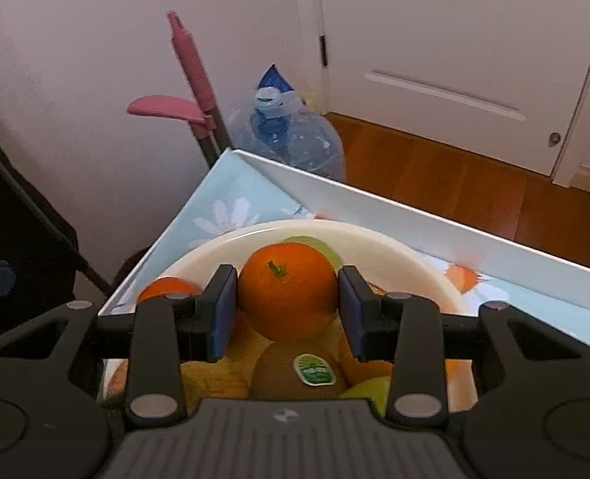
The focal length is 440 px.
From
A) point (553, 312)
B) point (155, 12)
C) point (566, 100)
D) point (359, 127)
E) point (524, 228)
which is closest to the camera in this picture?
point (553, 312)

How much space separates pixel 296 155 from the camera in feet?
2.820

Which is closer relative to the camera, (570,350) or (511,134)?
(570,350)

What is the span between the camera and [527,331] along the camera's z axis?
8.3 centimetres

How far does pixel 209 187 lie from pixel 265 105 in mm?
597

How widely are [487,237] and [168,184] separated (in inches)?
33.72

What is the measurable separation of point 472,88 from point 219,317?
122.7 centimetres

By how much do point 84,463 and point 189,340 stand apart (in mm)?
51

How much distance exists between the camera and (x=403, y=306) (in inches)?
3.93

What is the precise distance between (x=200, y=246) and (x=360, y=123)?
1276 mm

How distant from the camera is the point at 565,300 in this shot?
24.9cm

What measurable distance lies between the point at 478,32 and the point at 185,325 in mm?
1143

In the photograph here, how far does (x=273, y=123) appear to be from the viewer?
863 mm

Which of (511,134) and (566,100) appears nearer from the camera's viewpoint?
(566,100)

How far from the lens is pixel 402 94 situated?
1280 millimetres

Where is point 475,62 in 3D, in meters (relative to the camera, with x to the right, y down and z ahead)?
(0.485, -0.455, 1.059)

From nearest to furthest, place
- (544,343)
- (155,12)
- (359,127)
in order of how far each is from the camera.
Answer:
1. (544,343)
2. (155,12)
3. (359,127)

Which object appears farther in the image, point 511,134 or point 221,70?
point 511,134

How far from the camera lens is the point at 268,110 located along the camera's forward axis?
2.755 feet

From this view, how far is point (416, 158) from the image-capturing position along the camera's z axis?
4.414 feet

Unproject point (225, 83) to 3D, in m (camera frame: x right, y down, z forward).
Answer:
(-0.170, -0.378, 1.041)

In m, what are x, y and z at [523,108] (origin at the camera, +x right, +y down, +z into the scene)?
(0.639, -0.343, 1.094)

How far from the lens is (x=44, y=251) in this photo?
1.708ft
